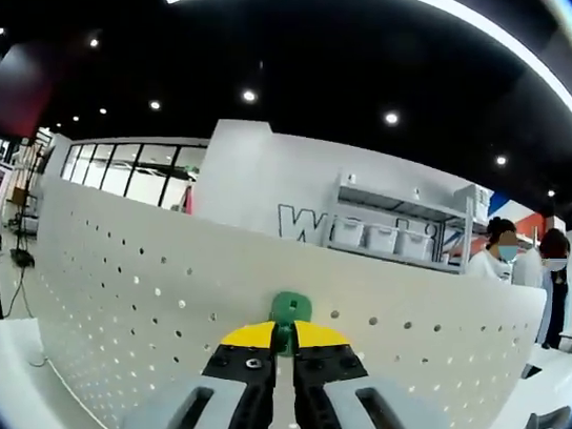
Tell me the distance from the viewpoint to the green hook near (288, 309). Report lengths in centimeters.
It's about 12.7 cm away.

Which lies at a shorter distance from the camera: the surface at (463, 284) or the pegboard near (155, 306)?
I'd say the surface at (463, 284).

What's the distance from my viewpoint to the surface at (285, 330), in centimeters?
Around 11.4 cm.

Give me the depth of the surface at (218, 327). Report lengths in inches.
Around 5.3 in.

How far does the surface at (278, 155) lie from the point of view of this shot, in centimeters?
Roughly 274.8 cm from the viewpoint.

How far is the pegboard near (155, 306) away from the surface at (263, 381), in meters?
About 0.128 m.

